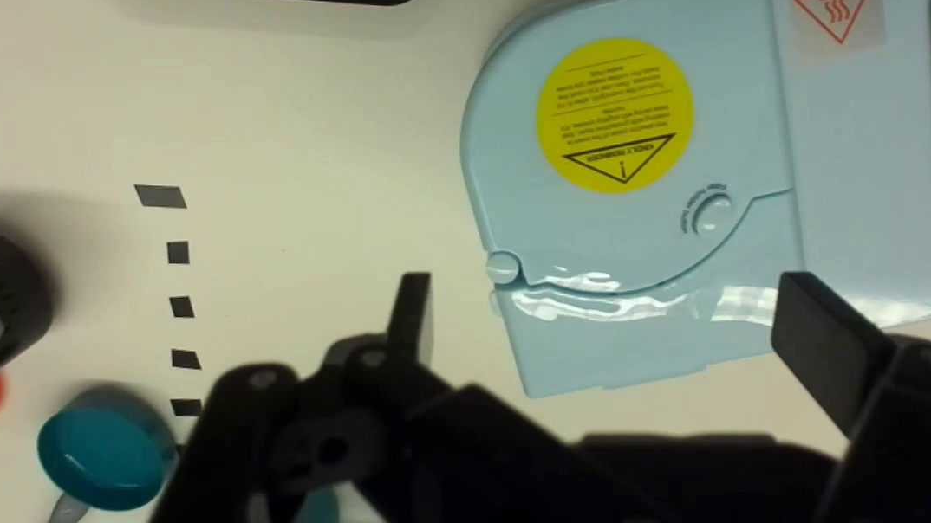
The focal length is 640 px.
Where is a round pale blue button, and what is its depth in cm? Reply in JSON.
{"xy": [712, 215], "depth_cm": 27.2}
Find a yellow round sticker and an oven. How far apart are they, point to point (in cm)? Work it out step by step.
Yellow round sticker: at (614, 117), depth ≈ 26.3 cm
Oven: at (838, 108), depth ≈ 26.2 cm
Difference across the image ≈ 9.2 cm
Depth difference = 26.3 - 26.2 = 0.1 cm
Distance = √(difference across the image² + depth difference²) = √(9.2² + 0.1²) = 9.2 cm
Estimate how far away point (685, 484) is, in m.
0.087
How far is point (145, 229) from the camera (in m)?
0.521
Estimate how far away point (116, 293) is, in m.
0.541
